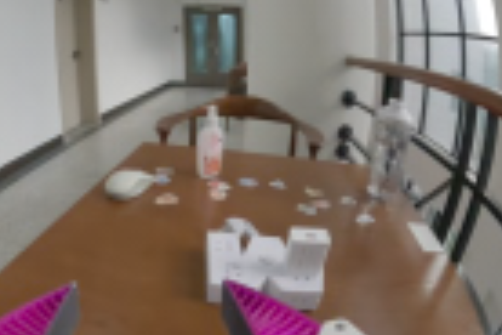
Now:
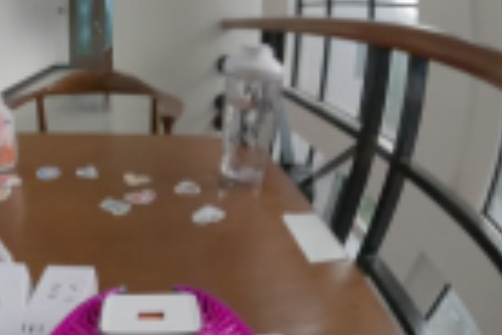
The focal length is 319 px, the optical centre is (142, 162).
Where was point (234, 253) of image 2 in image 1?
[384, 242]
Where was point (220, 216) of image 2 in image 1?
[372, 220]
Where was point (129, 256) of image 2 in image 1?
hidden
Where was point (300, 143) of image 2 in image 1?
hidden
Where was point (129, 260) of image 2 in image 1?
hidden
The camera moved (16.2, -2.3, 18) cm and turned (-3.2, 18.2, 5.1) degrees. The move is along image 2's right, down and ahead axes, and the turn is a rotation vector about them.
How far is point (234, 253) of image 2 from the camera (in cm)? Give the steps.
Match in image 1: (384, 242)
Lens distortion: too large to triangulate
Depth ≈ 33.0 cm
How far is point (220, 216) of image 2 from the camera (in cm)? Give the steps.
Match in image 1: (372, 220)
Lens distortion: too large to triangulate
Depth ≈ 39.8 cm
